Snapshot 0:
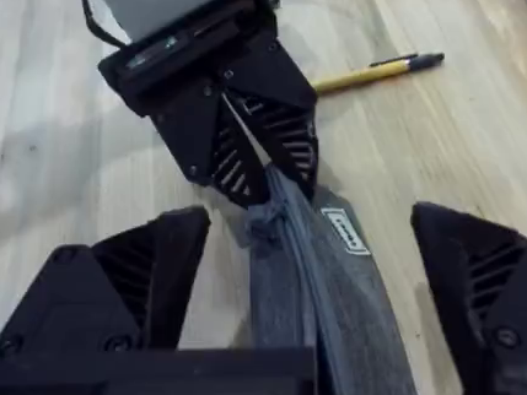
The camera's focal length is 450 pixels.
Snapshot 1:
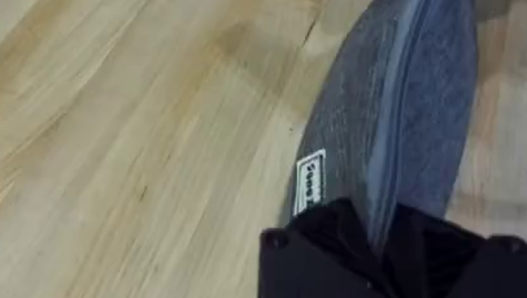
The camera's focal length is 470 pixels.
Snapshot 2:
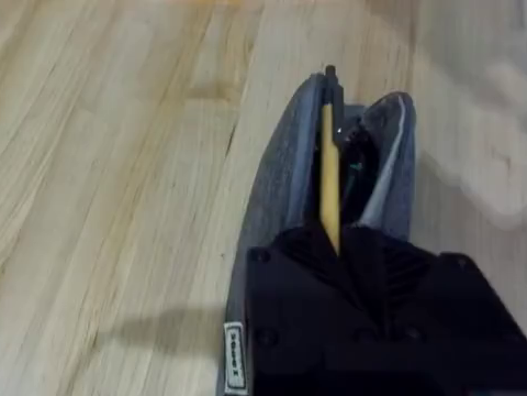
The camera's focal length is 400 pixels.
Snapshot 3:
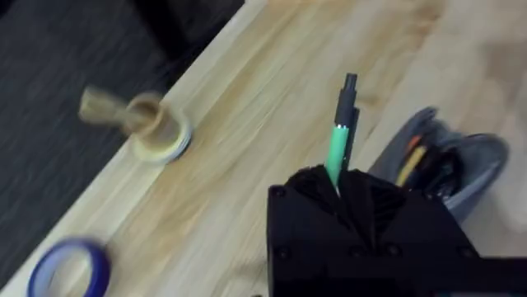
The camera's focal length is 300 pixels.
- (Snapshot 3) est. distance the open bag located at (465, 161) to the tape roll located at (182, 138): 36.0 cm
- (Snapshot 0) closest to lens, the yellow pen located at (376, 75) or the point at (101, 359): The point at (101, 359)
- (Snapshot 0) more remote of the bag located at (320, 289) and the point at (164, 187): The point at (164, 187)
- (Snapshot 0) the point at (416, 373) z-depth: 27.1 cm
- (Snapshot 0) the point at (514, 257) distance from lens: 13.5 cm
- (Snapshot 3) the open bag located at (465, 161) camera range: 33.8 cm
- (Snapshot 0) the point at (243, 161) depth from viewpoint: 26.0 cm
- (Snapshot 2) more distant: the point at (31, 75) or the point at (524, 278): The point at (31, 75)
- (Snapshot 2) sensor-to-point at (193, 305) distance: 27.1 cm
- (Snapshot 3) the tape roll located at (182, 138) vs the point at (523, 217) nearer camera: The point at (523, 217)
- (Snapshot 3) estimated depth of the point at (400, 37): 46.3 cm
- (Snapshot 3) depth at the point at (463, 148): 34.2 cm
